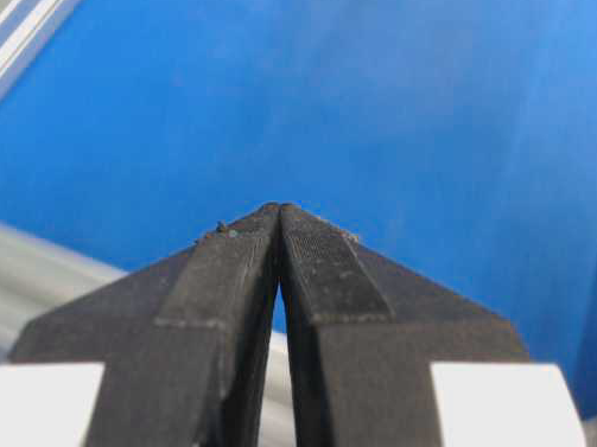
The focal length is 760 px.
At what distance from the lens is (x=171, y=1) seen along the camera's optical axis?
0.30m

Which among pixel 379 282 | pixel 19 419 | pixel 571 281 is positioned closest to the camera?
pixel 19 419

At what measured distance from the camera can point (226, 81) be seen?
0.921ft

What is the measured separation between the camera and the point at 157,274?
92mm

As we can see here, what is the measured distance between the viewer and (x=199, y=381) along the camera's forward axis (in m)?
0.06

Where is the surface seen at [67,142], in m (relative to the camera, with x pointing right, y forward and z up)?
(-0.081, 0.262, 0.028)

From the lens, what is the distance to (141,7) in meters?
0.30

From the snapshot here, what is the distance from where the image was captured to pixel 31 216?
0.25 m

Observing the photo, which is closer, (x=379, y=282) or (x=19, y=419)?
(x=19, y=419)

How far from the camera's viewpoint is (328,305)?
79mm

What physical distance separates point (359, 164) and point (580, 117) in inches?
3.45

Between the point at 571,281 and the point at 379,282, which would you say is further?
the point at 571,281

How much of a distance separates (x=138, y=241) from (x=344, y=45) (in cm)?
11.4

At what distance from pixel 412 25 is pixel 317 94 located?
5.4 centimetres

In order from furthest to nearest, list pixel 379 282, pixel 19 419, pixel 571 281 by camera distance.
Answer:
pixel 571 281, pixel 379 282, pixel 19 419

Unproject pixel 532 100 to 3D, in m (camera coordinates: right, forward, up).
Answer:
(0.088, 0.286, 0.046)

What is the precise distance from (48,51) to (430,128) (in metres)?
0.15

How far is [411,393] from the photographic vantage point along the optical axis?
63 mm

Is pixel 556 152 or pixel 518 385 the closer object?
pixel 518 385

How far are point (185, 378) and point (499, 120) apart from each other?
236 millimetres

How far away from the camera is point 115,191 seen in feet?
0.83

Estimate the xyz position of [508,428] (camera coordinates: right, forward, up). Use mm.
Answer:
(16, 60, -16)

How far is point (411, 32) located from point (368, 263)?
8.64 inches
